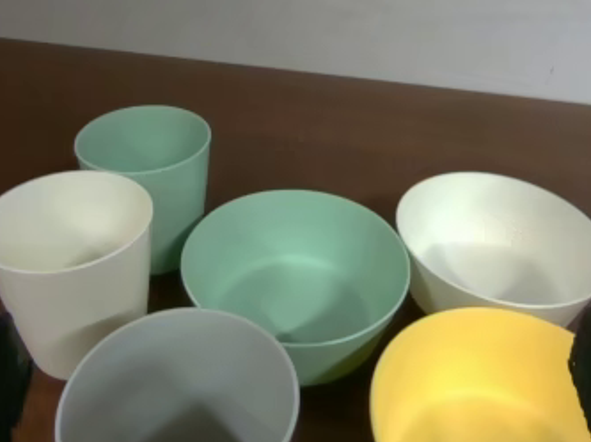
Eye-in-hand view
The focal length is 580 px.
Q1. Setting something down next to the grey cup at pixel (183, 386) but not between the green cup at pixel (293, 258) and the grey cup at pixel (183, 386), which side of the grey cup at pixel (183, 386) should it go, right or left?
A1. Left.

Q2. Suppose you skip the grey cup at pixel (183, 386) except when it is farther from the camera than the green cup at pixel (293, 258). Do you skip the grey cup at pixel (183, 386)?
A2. Yes.

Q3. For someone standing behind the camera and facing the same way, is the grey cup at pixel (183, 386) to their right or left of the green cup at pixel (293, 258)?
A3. Left.

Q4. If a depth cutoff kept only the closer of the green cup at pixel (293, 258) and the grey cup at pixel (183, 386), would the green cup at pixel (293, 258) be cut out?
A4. Yes.

